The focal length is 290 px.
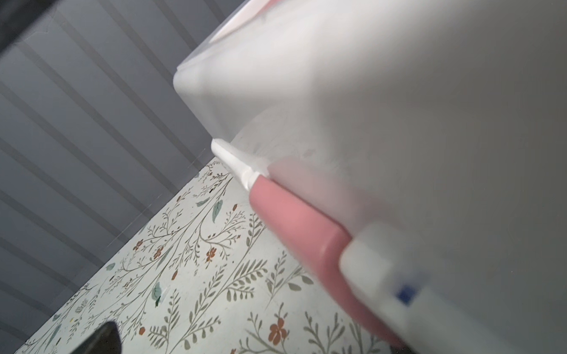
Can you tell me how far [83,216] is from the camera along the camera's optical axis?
42.4 cm

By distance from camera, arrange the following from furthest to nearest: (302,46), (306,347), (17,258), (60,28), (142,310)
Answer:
(17,258)
(60,28)
(142,310)
(306,347)
(302,46)

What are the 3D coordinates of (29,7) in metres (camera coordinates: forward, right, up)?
(0.325, -0.318, 0.199)

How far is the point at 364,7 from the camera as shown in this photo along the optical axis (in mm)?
43

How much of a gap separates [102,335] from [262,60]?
8.5 centimetres

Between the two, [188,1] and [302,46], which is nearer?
[302,46]

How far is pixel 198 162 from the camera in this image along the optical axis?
47.0cm

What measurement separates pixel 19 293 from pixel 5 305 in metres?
0.028

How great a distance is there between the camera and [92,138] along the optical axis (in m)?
0.396

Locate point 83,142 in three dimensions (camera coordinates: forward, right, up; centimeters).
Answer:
(39.3, -29.5, 4.7)

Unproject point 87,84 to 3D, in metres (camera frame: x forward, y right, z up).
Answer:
(0.374, -0.275, 0.121)

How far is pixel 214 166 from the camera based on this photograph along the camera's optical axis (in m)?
0.397

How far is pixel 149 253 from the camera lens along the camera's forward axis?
0.338 m

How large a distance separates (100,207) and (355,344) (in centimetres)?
43.9

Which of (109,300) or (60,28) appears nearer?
(109,300)

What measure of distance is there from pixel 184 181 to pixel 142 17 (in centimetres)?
23.5

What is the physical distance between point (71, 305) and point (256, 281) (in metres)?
0.353

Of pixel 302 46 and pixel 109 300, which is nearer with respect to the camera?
pixel 302 46

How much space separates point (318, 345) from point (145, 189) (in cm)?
39.4

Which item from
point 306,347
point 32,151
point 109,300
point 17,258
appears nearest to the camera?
point 306,347

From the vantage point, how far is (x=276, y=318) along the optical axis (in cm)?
17.0

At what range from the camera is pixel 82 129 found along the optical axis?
0.388 m

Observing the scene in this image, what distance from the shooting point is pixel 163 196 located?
46.5cm
